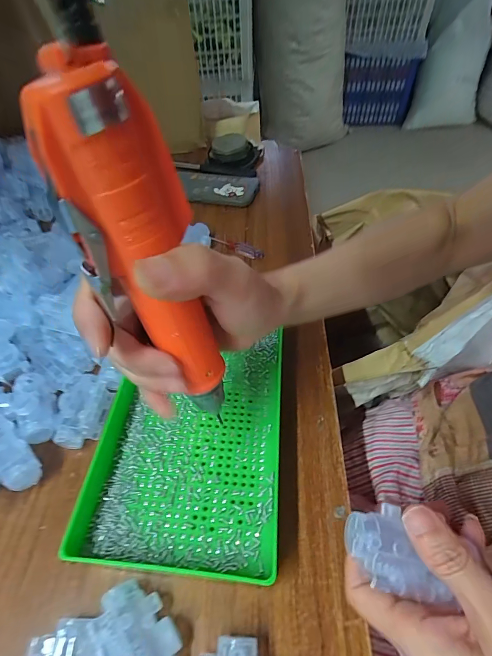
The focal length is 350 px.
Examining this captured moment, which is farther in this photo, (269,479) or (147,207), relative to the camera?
(269,479)

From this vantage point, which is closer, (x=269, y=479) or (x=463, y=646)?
(x=463, y=646)

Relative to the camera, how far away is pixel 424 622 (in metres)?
0.166

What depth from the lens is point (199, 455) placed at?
11.53 inches

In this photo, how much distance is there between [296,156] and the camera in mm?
681

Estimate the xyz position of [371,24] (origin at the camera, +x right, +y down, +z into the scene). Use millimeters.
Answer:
(588, -1421, 1797)

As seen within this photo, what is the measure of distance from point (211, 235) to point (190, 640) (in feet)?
1.474

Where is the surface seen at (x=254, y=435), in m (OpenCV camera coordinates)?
(0.007, 0.097, 0.303)

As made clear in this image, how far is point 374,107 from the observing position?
2110mm

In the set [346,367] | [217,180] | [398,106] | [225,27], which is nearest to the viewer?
[346,367]

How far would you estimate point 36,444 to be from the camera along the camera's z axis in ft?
1.002

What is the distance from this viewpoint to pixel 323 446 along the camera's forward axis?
1.006 feet

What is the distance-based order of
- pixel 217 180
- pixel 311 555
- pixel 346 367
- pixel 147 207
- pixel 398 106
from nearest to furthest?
pixel 147 207 < pixel 311 555 < pixel 346 367 < pixel 217 180 < pixel 398 106

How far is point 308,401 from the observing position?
34.0 cm

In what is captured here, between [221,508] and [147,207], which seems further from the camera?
[221,508]

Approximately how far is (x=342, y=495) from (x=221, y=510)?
100mm

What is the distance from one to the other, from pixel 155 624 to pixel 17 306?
12.74 inches

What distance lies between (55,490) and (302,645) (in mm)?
227

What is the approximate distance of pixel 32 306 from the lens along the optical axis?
0.374 metres

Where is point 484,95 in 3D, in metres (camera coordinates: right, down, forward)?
(1.207, -1.168, 1.927)

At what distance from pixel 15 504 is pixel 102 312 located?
0.236 metres

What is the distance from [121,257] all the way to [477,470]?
377 mm

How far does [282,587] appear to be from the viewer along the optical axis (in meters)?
0.237
